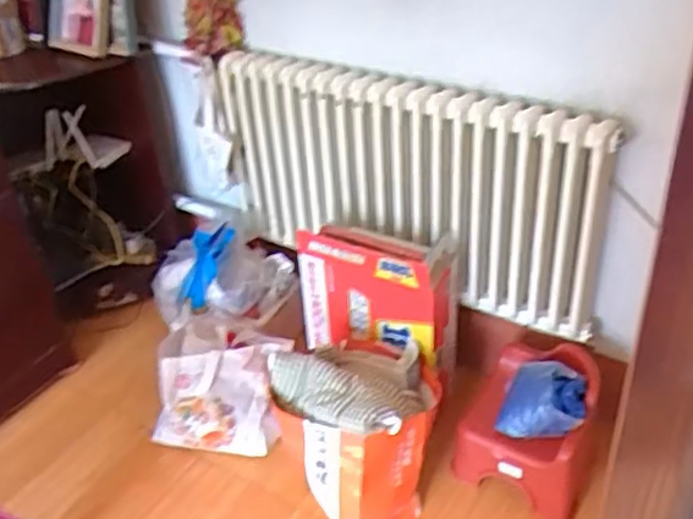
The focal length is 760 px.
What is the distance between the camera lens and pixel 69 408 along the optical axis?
82.15 inches

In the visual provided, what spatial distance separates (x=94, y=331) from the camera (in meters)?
2.16

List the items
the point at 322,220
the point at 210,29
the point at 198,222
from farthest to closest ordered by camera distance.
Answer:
the point at 198,222, the point at 322,220, the point at 210,29

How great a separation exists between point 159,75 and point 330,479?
3.535 ft

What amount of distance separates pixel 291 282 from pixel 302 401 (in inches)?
20.24

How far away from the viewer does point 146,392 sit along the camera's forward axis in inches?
82.39

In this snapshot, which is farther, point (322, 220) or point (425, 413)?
point (322, 220)

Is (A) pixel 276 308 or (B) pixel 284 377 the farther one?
(A) pixel 276 308

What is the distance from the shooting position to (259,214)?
2.01 metres

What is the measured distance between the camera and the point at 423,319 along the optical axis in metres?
1.65

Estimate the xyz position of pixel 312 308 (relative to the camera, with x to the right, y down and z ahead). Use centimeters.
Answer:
(-8.3, 11.9, 184.6)

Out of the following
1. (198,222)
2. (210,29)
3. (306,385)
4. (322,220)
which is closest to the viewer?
(306,385)

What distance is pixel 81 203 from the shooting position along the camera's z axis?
210.0 centimetres

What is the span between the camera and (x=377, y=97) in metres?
1.60

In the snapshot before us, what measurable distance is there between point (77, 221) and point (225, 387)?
715 millimetres

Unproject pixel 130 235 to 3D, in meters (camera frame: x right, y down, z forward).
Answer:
(-0.636, -0.072, 2.238)

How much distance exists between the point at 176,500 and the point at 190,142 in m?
0.91

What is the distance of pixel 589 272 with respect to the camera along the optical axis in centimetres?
162.9

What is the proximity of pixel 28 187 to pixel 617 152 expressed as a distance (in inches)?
59.06

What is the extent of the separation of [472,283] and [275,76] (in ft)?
2.20

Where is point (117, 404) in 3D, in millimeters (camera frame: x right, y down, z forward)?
(-624, 397, 2085)

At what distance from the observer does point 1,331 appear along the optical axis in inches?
80.26

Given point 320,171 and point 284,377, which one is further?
point 320,171
